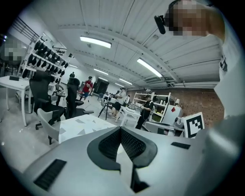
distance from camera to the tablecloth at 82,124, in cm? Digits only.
52.6
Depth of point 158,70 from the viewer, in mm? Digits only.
2294
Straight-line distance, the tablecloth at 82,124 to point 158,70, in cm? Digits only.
319.0
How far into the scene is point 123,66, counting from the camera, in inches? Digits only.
126.5
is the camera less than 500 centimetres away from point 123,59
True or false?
True.
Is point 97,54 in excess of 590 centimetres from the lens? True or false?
False.
